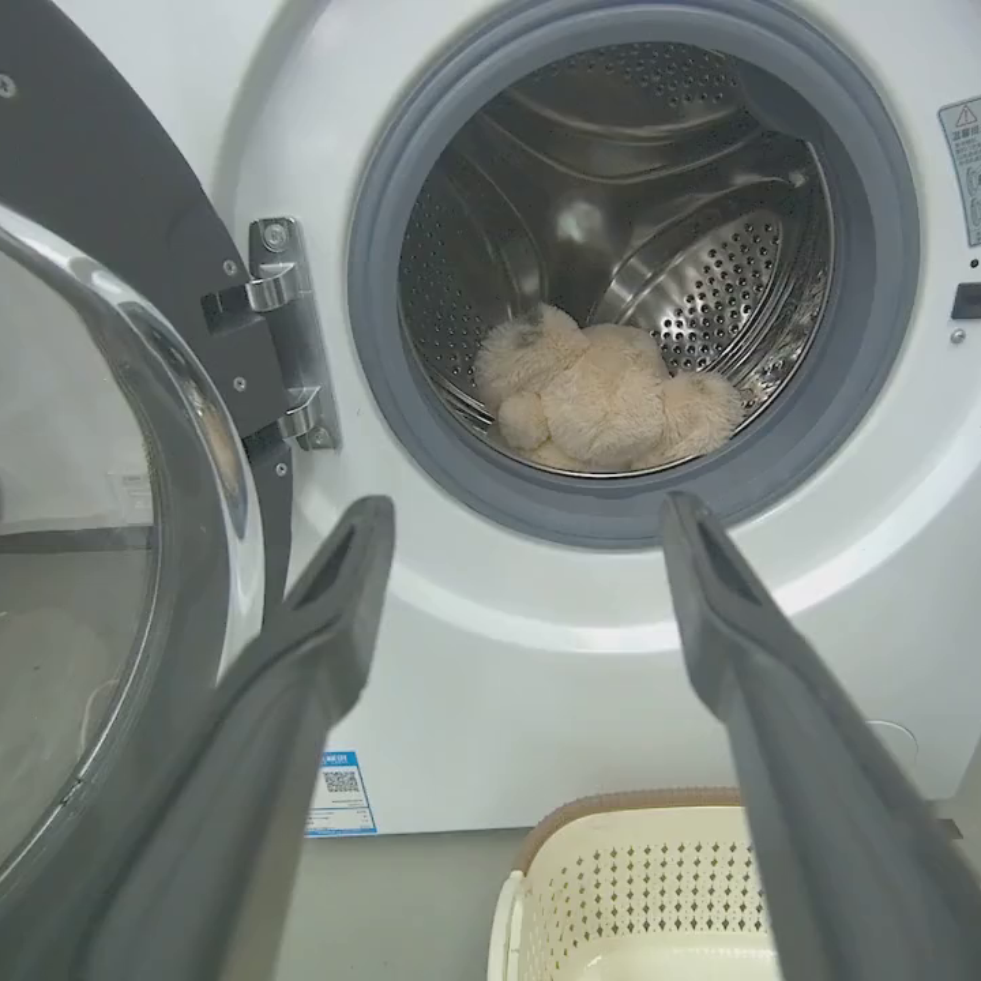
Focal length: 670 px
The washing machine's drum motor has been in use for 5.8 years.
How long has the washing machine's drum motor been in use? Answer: It has been in use for 5.8 years.
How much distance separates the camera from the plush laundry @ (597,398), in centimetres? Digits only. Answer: 52.2
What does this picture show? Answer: A two-fingered gripper is in front of an open front-loading washing machine with a fluffy beige plush item in its drum and a cream basket below.
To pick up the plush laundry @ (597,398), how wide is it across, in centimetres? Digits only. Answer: 12.2
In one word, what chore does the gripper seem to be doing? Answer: Laundry
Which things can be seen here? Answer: There is a washing machine with its door open, a fluffy beige plush item, a cream basket and two gripper fingers.
